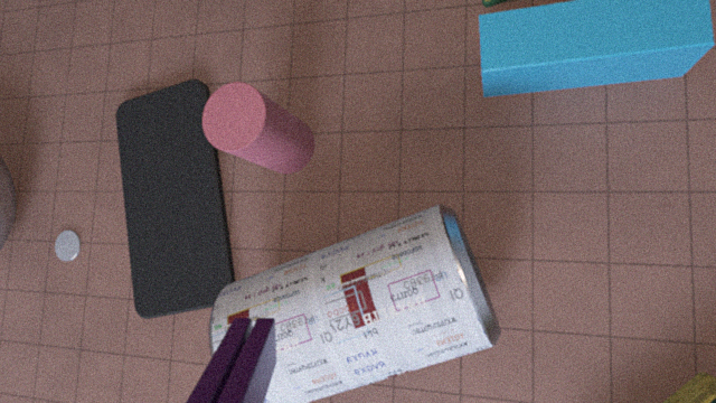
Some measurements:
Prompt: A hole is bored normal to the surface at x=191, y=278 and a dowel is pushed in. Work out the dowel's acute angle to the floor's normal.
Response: 0°.

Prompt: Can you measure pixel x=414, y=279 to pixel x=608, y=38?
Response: 13 cm.

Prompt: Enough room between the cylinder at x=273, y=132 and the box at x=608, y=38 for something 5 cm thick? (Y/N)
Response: Y.

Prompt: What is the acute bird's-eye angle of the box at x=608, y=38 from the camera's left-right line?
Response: 1°.

